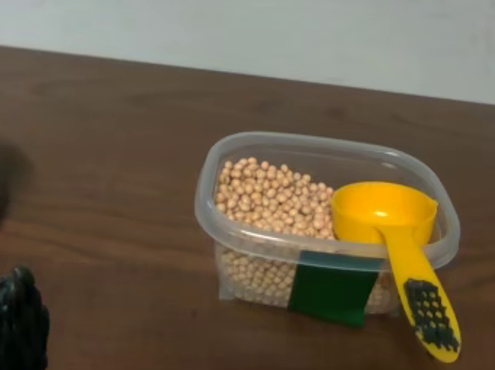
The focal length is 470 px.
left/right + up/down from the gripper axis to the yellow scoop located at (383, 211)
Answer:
It's 75 millimeters to the right and 95 millimeters down in the gripper's frame.
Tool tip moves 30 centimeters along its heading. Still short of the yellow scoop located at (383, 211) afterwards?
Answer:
No
